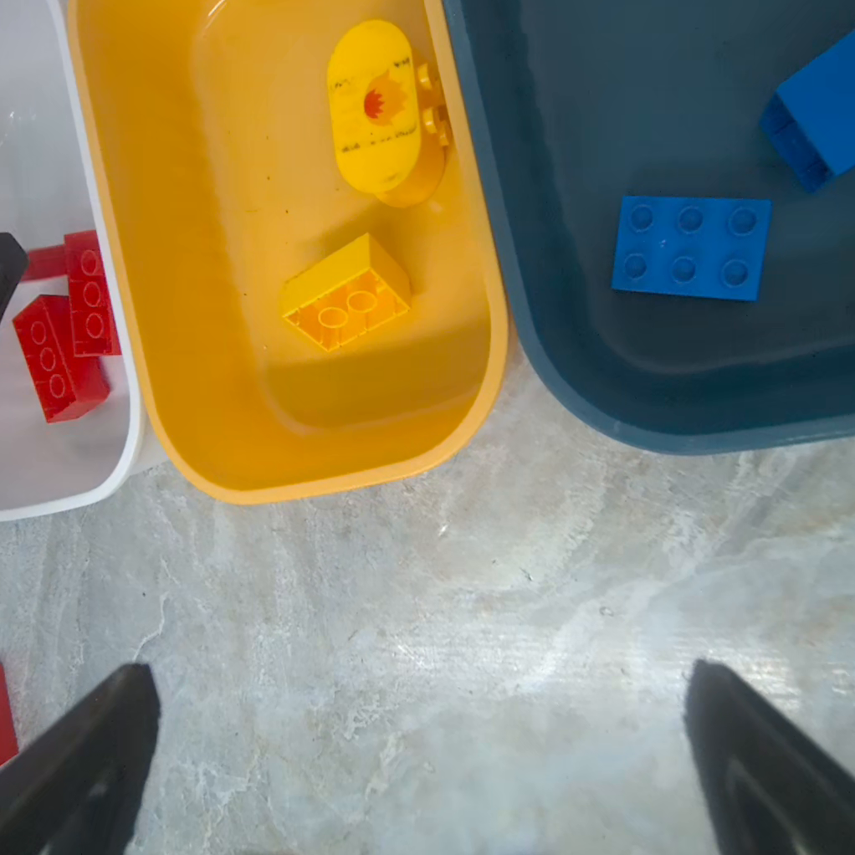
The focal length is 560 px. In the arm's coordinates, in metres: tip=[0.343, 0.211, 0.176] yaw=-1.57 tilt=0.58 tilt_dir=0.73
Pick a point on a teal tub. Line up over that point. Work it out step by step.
Teal tub: at (662, 47)
Where the gripper would land: (567, 483)
Gap right in the picture ~ 0.036 m
Gap up in the picture ~ 0.161 m
Picture right, in the arm's axes = (cos(yaw), sin(yaw)) = (cos(-1.57), sin(-1.57)) = (0.001, -1.000)
Picture up, in the arm's axes = (-sin(yaw), cos(yaw)) = (1.000, 0.001)
Move = gap right * picture right + gap up * picture up = 0.036 * (0.001, -1.000) + 0.161 * (1.000, 0.001) = (0.161, -0.036) m
New position = tip + move = (0.343, 0.211) + (0.161, -0.036) = (0.504, 0.175) m
Length of the move = sqrt(0.161**2 + (-0.036)**2) = 0.165 m
Already lined up (within 0.02 m)? 0.165 >= 0.02, so no
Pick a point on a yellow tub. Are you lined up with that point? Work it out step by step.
Yellow tub: at (227, 176)
Where the gripper would land: (567, 483)
Gap right in the picture ~ -0.172 m
Gap up in the picture ~ 0.138 m
Picture right, in the arm's axes = (cos(yaw), sin(yaw)) = (cos(-1.57), sin(-1.57)) = (0.001, -1.000)
Picture up, in the arm's axes = (-sin(yaw), cos(yaw)) = (1.000, 0.001)
Move = gap right * picture right + gap up * picture up = -0.172 * (0.001, -1.000) + 0.138 * (1.000, 0.001) = (0.138, 0.172) m
New position = tip + move = (0.343, 0.211) + (0.138, 0.172) = (0.481, 0.383) m
Length of the move = sqrt(0.138**2 + 0.172**2) = 0.221 m
Lined up (within 0.02 m)? 0.221 >= 0.02, so no
